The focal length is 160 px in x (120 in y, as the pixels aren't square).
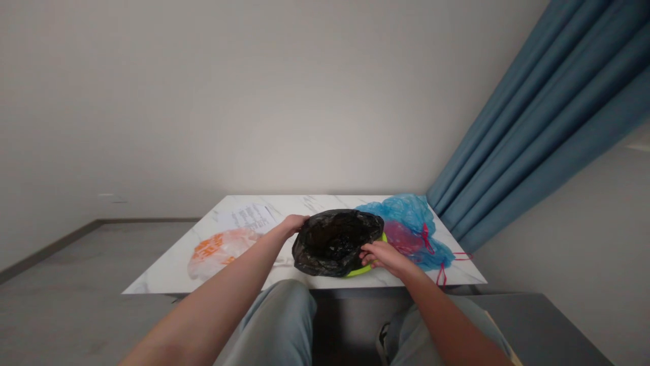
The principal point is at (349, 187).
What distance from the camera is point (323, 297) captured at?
64.6 centimetres

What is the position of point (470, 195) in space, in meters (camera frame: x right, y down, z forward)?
(0.513, 0.045, 0.678)

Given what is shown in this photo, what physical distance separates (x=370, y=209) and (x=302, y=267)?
1.561ft

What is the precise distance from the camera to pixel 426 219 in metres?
0.758

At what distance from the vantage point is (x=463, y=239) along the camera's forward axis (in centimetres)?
73.5

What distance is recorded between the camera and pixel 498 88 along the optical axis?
1.688 ft

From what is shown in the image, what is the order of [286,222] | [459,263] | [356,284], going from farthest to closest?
[459,263]
[356,284]
[286,222]

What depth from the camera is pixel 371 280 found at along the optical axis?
22.56 inches

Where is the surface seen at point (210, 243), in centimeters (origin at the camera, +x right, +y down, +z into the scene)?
(-46.5, 24.7, 53.5)

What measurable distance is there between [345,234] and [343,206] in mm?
282

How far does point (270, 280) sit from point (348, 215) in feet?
1.326

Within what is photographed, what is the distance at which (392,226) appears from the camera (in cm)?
66.3

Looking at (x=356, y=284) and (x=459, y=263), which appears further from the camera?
(x=459, y=263)

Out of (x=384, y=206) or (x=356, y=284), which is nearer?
(x=356, y=284)

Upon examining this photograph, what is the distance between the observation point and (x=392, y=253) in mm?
358

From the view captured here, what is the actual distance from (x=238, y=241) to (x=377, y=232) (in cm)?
47.2

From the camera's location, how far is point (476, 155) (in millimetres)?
614

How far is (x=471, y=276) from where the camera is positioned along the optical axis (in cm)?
60.7

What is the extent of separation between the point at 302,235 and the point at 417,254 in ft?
1.290

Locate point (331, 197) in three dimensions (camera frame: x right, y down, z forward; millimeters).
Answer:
(-113, 79, 993)

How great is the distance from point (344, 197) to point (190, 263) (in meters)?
0.722

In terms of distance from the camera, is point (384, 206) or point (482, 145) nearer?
point (482, 145)

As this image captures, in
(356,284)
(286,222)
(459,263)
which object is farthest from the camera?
(459,263)
